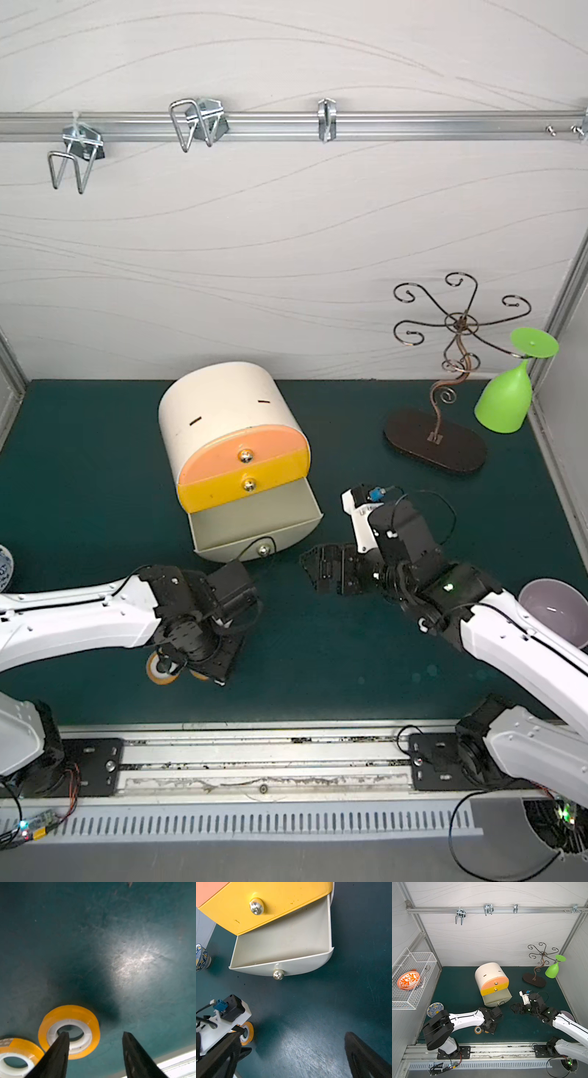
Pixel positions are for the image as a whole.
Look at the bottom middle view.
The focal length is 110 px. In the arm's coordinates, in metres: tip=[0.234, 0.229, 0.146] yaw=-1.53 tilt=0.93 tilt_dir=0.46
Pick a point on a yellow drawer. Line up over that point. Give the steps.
Yellow drawer: pixel (282, 907)
Where the gripper would land: (325, 1031)
Offset right in the image ≈ -0.030 m
Offset up in the image ≈ 0.186 m
Image right, in the arm's axes = (cos(yaw), sin(yaw)) = (cos(-1.53), sin(-1.53)) = (0.041, -0.999)
Image up, in the arm's axes = (-sin(yaw), cos(yaw)) = (0.999, 0.041)
Move = offset right × image right + offset up × image up = -0.030 × (0.041, -0.999) + 0.186 × (0.999, 0.041) = (0.185, 0.038) m
Goal = tip + move = (0.234, 0.229) + (0.185, 0.038) = (0.419, 0.267) m
Length of the move = √(0.185² + 0.038²) = 0.189 m
Lined up already (within 0.02 m)? 0.189 ≥ 0.02, so no
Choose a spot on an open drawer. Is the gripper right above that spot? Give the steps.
Open drawer: pixel (282, 963)
Where the gripper would land: (325, 1031)
Offset right in the image ≈ -0.045 m
Offset up in the image ≈ 0.103 m
Image right, in the arm's axes = (cos(yaw), sin(yaw)) = (cos(-1.53), sin(-1.53)) = (0.041, -0.999)
Image up, in the arm's axes = (-sin(yaw), cos(yaw)) = (0.999, 0.041)
Move = offset right × image right + offset up × image up = -0.045 × (0.041, -0.999) + 0.103 × (0.999, 0.041) = (0.101, 0.049) m
Goal = tip + move = (0.234, 0.229) + (0.101, 0.049) = (0.335, 0.278) m
Length of the move = √(0.101² + 0.049²) = 0.112 m
Lined up (within 0.02 m)? 0.112 ≥ 0.02, so no
